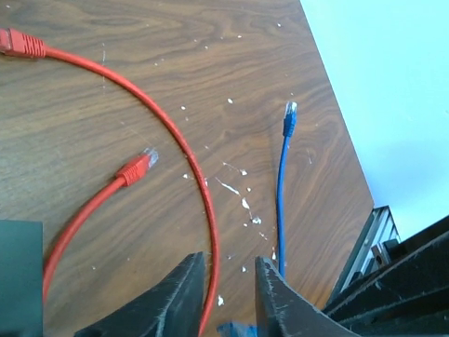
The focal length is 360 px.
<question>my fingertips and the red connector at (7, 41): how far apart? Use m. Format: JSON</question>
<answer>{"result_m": 0.189}</answer>
